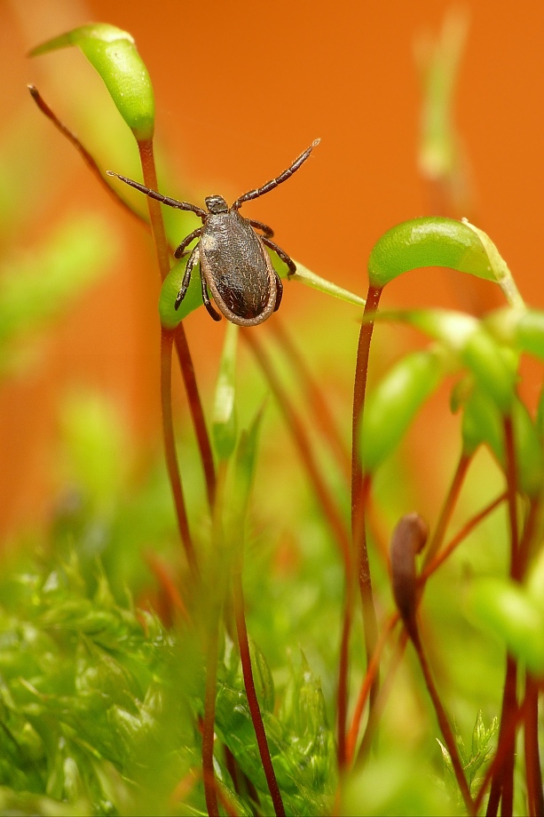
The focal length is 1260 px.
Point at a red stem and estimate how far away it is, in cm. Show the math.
Location: (362, 484)
Opposite edges: (369, 289), (373, 697)
Apparent span = sqrt((373 - 369)**2 + (697 - 289)**2) = 408 px
Physical span ~ 1.1 cm
Distance from the camera = focal length * physical span / apparent span = 1260 * 1.1 / 408 = 3.4 cm
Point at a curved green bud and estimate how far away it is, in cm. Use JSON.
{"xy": [439, 253], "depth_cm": 3.0}
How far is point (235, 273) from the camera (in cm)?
3.8
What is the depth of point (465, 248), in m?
0.030
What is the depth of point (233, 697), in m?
0.034
